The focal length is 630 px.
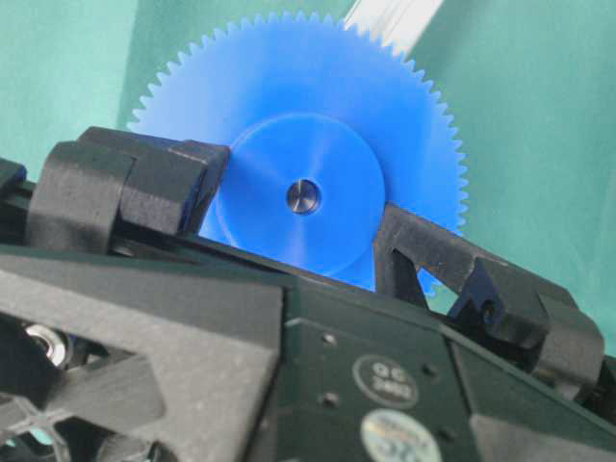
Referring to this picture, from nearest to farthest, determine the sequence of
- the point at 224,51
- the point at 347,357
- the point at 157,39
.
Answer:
the point at 347,357
the point at 224,51
the point at 157,39

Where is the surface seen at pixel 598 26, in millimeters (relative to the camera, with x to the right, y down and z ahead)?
(135, -97, 285)

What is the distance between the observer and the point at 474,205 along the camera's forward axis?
0.29 metres

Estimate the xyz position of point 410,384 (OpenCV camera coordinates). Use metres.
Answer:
(0.015, 0.021, 0.089)

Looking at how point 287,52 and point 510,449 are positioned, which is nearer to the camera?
point 510,449

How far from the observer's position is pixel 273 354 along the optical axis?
0.09 m

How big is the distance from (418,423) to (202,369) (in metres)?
0.03

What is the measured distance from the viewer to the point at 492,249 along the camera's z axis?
0.30 meters

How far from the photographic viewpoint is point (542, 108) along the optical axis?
28.8 cm

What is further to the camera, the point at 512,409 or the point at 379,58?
the point at 379,58

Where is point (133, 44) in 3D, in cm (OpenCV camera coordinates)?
(-7.2, -8.2, 26.2)

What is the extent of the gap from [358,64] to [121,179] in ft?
0.27

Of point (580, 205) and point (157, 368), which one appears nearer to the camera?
point (157, 368)

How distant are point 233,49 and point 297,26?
0.02m

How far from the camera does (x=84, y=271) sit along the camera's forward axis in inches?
3.75

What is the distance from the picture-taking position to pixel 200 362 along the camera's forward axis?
0.09 metres

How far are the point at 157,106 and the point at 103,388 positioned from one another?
98mm

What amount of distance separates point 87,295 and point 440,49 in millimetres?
228

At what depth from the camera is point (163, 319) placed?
0.298 ft

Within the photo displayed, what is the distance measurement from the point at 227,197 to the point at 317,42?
0.05m

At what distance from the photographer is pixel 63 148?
11.9 centimetres

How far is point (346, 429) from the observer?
77mm

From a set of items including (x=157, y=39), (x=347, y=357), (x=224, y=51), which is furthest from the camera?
(x=157, y=39)
